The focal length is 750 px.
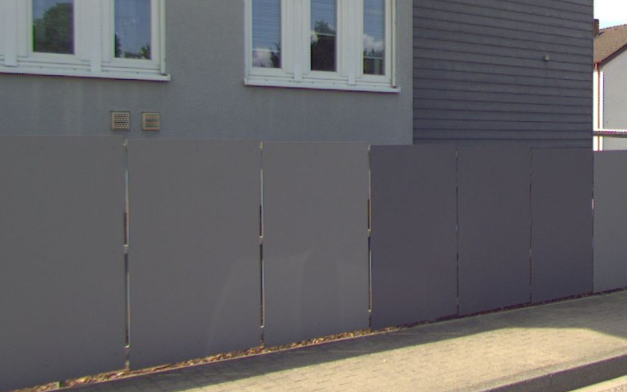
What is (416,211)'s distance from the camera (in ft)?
19.8

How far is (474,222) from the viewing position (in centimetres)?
636

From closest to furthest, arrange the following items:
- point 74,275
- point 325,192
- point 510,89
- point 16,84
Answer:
point 74,275
point 325,192
point 16,84
point 510,89

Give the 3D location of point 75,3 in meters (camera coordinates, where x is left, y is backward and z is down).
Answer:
(1.95, -6.69, -1.57)

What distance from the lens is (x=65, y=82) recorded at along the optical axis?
661cm

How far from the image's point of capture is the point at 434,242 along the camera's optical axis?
6139 millimetres

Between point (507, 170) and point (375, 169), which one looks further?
point (507, 170)

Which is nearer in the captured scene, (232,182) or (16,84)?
(232,182)

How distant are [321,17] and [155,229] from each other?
3524mm

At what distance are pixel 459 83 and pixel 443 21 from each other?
843 millimetres

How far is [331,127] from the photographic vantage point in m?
7.76

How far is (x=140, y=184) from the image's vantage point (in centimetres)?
498

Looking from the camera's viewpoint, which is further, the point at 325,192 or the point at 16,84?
the point at 16,84

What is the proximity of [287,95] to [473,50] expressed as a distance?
3677 mm

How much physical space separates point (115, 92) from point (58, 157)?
84.1 inches

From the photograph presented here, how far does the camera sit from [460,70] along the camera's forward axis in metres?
9.98

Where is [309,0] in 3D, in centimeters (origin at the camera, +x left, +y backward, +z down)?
(3, -765, -192)

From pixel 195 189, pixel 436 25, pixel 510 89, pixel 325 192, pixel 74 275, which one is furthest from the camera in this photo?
pixel 510 89

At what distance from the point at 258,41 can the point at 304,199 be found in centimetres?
246

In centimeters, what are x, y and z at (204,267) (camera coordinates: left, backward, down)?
(69, -520, 45)

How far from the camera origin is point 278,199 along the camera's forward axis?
5.45m

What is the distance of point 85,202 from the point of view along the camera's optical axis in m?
4.84

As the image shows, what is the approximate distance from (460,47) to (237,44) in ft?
12.7
